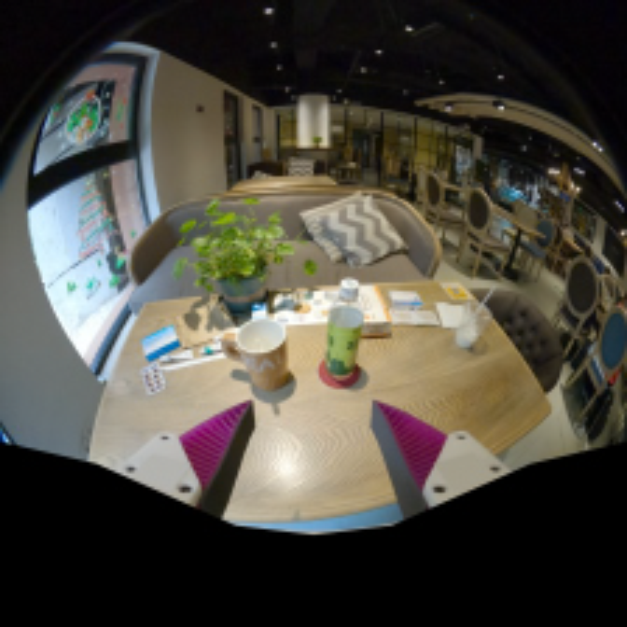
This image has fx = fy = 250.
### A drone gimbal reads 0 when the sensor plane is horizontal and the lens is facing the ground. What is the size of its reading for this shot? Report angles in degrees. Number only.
51

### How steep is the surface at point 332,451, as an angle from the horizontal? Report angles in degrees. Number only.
0

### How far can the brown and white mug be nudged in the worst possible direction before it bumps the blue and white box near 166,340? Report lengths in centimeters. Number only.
17.7

